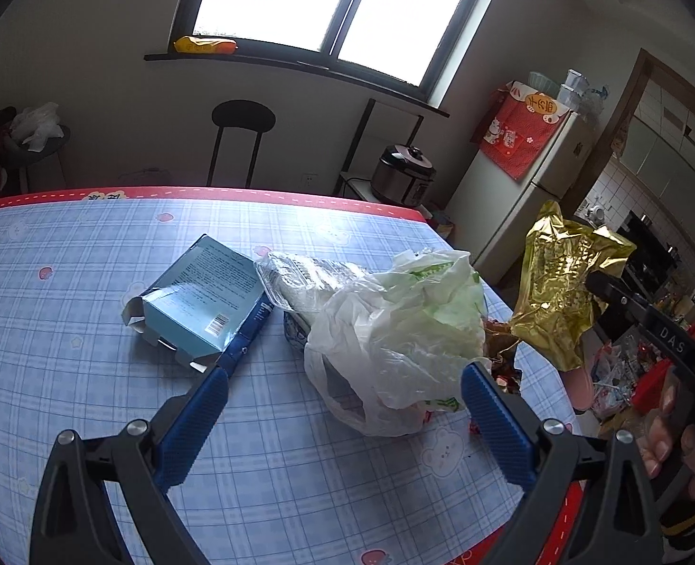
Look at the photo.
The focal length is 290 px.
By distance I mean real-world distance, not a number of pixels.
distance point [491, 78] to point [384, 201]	1.122 m
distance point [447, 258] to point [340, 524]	0.259 m
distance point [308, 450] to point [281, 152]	1.311 m
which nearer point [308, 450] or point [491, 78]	point [308, 450]
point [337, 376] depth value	0.323 m
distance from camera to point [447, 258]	0.222 m
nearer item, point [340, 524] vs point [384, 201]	point [340, 524]
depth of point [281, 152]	1.268 m
